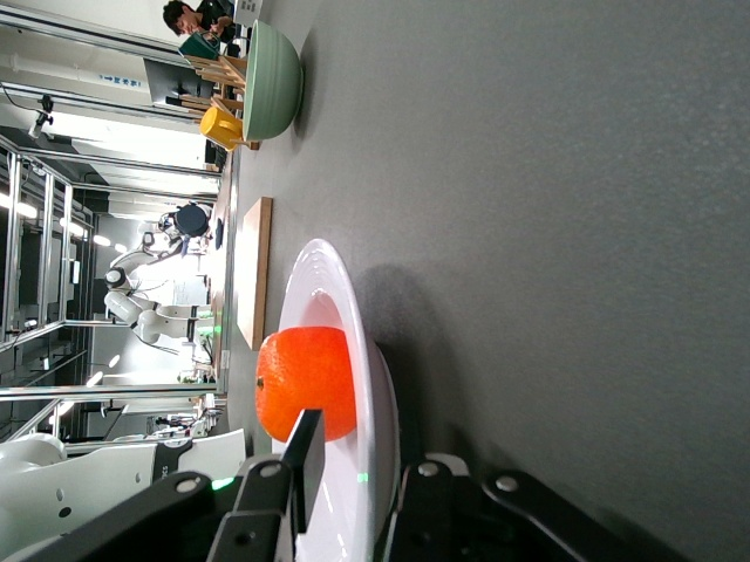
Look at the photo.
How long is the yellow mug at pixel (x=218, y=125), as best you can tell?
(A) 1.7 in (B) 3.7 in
B
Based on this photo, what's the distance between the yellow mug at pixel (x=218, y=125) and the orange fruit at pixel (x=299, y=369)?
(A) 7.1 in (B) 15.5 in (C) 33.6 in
C
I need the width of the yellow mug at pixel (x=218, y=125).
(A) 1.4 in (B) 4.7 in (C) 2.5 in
C
